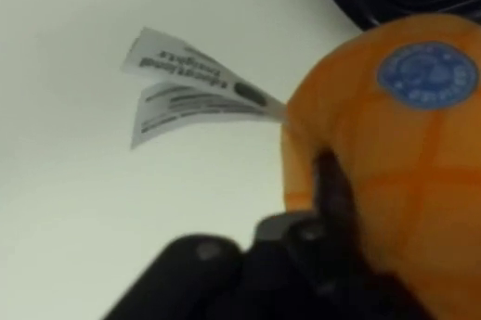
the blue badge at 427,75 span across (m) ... 0.022
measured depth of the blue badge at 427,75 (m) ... 0.152
